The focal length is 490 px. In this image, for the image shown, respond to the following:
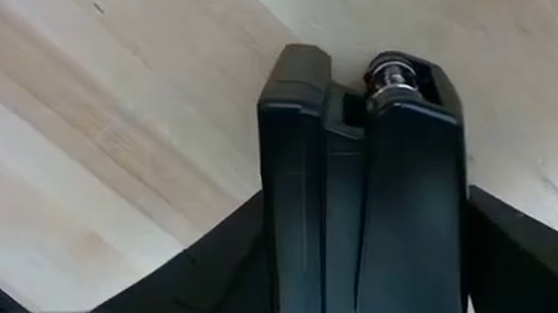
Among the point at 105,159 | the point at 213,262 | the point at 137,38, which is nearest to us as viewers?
the point at 213,262

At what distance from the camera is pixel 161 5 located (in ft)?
0.352

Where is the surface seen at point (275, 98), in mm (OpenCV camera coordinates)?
(0, -9, 79)

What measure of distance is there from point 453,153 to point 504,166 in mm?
31

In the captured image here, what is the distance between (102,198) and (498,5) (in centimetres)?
11.1

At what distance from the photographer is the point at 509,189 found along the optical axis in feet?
0.339

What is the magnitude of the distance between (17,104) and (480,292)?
12.1 centimetres

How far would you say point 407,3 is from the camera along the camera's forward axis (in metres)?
0.091

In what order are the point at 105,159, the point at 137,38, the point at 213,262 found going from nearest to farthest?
the point at 213,262
the point at 137,38
the point at 105,159

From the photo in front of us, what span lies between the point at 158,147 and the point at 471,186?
0.076m

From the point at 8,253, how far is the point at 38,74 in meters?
0.068

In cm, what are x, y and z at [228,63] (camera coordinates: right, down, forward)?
(-1.1, -2.1, 10.9)

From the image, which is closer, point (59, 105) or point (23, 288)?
point (59, 105)

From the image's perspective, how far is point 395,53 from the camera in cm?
9.5

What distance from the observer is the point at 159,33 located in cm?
11.1

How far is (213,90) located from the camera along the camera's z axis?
0.113m

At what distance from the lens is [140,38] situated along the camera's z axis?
11.3 cm

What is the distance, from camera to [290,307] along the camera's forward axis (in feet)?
0.292

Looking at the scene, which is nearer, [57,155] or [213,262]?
[213,262]

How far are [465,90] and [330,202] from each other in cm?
3.8

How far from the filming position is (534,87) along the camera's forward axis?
3.59 inches

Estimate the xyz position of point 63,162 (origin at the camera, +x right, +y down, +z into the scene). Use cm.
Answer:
(-5.8, 0.1, 13.8)

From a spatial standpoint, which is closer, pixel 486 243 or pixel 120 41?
pixel 486 243
